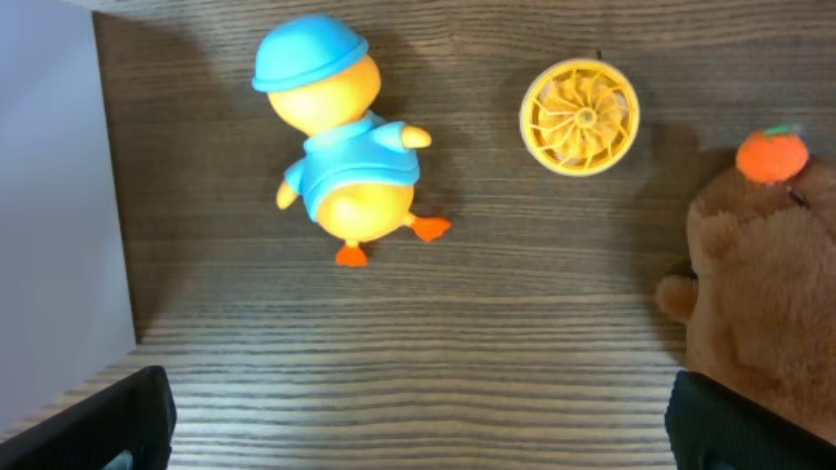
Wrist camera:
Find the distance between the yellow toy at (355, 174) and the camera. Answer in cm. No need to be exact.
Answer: 21
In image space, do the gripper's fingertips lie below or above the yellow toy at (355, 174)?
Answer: below
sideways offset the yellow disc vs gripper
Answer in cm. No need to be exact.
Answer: right 7
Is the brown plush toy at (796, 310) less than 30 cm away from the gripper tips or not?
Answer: yes
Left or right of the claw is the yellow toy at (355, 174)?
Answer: left
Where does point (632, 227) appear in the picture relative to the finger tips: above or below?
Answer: above
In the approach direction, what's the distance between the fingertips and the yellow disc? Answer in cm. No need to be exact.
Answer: 15
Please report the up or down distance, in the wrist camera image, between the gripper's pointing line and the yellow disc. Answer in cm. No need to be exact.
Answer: up 2
